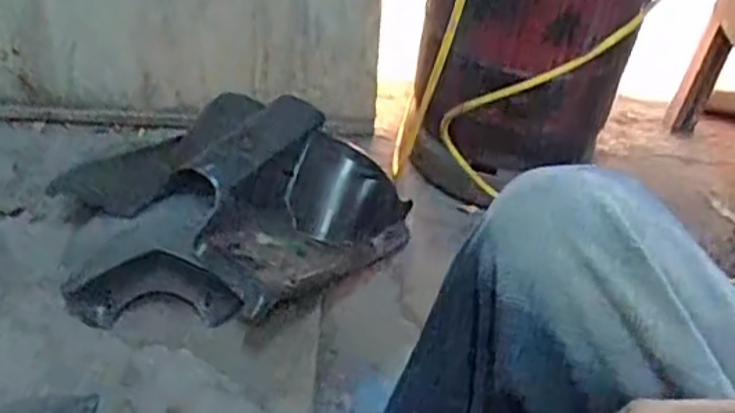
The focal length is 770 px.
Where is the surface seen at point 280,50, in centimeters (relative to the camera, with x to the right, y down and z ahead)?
(-13.9, -25.0, 123.4)

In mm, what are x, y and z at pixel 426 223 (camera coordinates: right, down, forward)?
(91, 27, 1194)

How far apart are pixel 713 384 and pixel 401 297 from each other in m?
0.689

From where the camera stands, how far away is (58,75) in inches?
49.52

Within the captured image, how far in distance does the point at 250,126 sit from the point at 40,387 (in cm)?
40.8

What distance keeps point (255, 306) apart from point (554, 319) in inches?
23.24

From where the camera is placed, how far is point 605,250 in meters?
0.394

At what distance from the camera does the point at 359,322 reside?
99.2cm

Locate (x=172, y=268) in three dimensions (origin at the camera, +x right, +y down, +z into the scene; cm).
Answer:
(-24.2, 7.7, 95.4)

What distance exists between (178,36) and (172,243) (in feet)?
1.356

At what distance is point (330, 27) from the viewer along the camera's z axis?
120.0 cm

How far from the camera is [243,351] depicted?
922 mm

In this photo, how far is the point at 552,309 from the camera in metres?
0.395

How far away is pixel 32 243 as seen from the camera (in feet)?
3.516

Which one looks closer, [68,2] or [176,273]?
[176,273]

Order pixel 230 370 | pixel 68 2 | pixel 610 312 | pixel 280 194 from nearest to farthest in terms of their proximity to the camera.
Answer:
pixel 610 312 < pixel 230 370 < pixel 280 194 < pixel 68 2

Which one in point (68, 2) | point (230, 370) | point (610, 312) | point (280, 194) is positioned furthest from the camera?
point (68, 2)

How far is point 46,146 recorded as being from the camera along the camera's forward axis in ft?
4.233

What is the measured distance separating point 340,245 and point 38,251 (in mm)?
418

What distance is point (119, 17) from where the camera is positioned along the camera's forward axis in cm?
118.7

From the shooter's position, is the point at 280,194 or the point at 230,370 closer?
the point at 230,370

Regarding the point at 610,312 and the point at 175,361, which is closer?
the point at 610,312

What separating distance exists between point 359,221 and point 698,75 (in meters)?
0.708
